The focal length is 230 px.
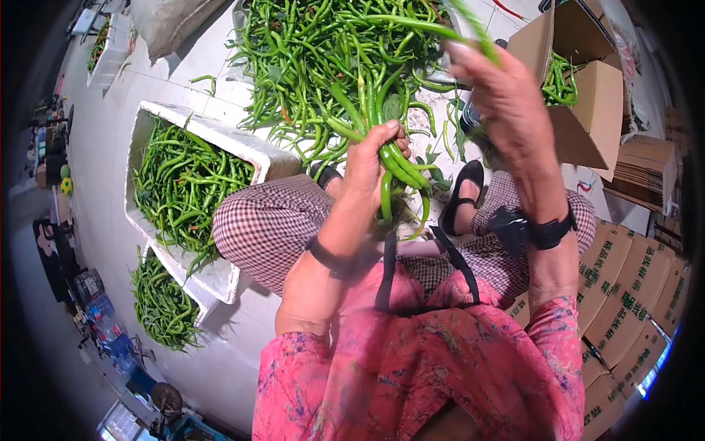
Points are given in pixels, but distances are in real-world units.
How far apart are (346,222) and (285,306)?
157mm

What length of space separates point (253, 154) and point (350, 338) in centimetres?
38.6

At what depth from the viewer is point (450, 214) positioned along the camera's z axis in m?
0.618

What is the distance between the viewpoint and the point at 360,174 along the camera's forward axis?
266 mm

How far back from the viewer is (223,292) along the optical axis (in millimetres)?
546

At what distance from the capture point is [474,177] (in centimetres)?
60.7

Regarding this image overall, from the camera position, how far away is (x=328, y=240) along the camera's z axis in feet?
0.960

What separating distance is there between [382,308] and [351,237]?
0.136m

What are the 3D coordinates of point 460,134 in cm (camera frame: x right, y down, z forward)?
(31.7, -21.8, 59.6)

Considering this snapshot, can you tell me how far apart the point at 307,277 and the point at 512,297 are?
393 mm

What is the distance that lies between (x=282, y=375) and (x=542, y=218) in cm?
33.1

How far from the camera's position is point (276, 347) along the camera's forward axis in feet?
0.796

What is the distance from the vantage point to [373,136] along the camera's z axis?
0.843 ft

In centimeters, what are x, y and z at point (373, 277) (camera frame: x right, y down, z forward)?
(3.5, 12.6, 39.4)

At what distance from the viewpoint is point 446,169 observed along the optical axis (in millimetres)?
637

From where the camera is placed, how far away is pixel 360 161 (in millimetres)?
263

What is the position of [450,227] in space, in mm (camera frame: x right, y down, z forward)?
(282, 57, 615)
